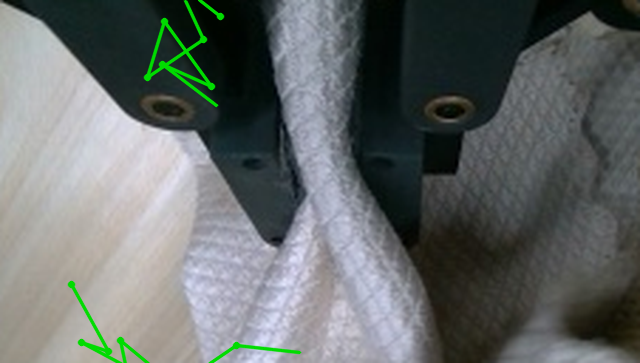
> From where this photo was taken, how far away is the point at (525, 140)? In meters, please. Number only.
0.111
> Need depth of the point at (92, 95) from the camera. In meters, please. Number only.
0.155
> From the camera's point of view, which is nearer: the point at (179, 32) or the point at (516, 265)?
point at (179, 32)
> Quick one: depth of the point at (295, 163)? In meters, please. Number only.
0.087
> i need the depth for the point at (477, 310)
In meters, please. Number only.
0.116
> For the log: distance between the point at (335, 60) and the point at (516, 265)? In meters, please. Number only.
0.061
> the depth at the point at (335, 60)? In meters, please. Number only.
0.078
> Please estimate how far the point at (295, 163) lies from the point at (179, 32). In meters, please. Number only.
0.028
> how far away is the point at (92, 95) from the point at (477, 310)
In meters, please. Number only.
0.103
